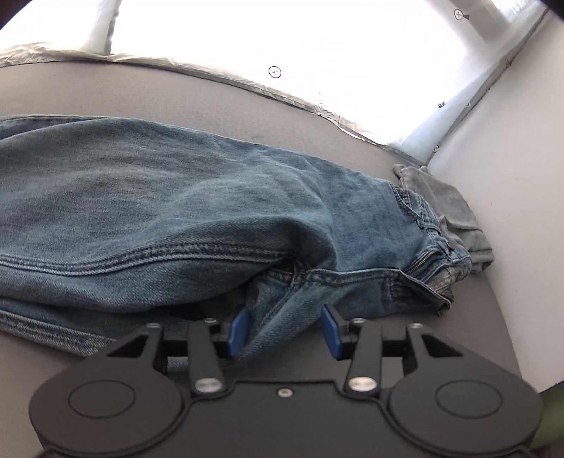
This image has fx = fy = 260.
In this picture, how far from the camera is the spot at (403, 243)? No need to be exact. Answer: about 12 in
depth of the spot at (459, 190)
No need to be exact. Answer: about 23 in
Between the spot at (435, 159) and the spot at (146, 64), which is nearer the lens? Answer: the spot at (146, 64)
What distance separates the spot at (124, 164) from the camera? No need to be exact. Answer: about 8 in
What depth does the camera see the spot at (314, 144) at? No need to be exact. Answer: about 17 in
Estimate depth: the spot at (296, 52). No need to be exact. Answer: about 17 in
